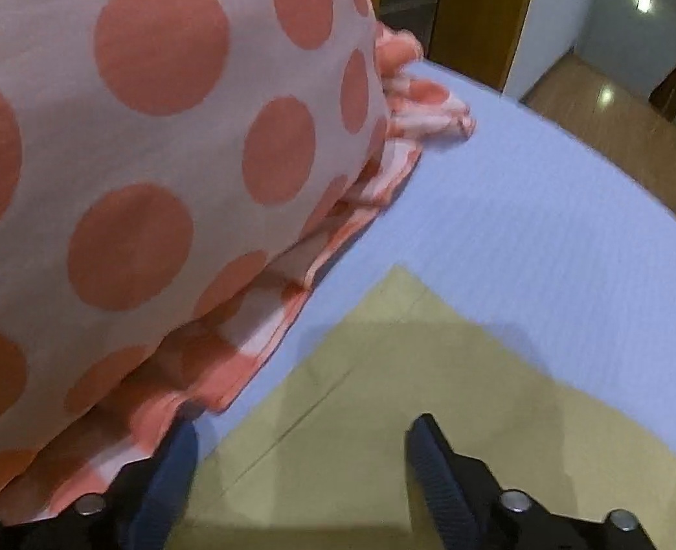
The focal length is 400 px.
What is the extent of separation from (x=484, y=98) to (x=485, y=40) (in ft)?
4.102

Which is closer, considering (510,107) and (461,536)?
(461,536)

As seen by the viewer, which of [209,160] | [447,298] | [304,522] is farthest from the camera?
[447,298]

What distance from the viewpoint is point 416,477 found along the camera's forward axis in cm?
11.2

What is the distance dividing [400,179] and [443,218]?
2.7 centimetres

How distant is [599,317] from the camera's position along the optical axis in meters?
0.161

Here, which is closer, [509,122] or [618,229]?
[618,229]

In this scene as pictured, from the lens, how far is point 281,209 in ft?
0.361

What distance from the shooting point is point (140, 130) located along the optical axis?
2.45 inches

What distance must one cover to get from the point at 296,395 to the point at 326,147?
0.079 m

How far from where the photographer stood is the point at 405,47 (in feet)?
0.742

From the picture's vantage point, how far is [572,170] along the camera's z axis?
0.235m

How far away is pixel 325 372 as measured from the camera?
0.433 feet

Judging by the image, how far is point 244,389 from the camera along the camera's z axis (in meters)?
0.126

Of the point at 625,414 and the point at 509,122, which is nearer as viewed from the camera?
the point at 625,414

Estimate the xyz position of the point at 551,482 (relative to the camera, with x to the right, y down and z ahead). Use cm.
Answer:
(7.8, 7.0, 11.3)

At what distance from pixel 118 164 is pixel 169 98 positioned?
0.051ft

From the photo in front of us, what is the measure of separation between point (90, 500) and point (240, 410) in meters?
0.062

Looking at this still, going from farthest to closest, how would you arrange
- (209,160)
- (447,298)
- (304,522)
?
1. (447,298)
2. (304,522)
3. (209,160)

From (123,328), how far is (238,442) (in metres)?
0.056

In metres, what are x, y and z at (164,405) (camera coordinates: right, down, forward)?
(-0.053, 0.039, 0.108)

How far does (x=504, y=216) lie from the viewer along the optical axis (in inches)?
7.58

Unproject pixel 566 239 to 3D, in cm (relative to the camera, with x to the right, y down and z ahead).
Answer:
(12.3, -2.2, 19.0)
